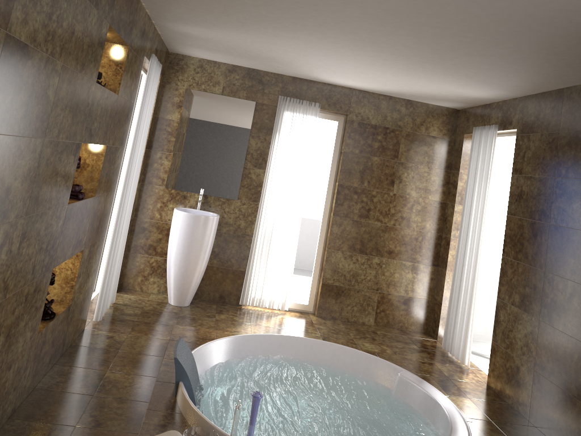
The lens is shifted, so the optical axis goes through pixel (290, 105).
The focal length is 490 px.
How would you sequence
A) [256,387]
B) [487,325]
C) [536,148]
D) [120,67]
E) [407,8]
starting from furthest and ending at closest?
1. [487,325]
2. [536,148]
3. [120,67]
4. [256,387]
5. [407,8]

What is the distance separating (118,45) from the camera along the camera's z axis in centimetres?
349

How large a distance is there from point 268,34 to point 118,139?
1.41 metres

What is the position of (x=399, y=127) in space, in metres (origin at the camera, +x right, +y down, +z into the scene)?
(1.24, 0.25, 5.55)

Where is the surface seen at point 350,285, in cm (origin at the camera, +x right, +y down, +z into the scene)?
(65, 194, 529)

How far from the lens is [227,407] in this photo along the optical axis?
282cm

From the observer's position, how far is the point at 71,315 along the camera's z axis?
3345 mm

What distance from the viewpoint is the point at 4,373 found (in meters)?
2.31

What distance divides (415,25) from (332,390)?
2.48m

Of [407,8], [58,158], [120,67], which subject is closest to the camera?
[58,158]

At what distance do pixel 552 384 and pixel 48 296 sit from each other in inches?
138

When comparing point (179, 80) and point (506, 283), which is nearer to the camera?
point (506, 283)

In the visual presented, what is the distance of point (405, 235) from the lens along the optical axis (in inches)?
213

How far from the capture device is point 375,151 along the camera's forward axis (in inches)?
216

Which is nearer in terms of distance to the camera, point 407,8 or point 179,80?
point 407,8

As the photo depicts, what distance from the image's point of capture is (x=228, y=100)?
210 inches

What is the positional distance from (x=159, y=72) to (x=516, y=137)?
3.36 m

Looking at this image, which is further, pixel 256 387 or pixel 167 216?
pixel 167 216

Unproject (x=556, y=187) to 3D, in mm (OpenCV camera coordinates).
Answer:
(2038, 631, 3752)

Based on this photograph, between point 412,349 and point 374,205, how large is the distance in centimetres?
145

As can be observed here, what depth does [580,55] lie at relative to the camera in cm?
306

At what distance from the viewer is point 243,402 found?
291 cm

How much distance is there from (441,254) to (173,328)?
3.04 meters
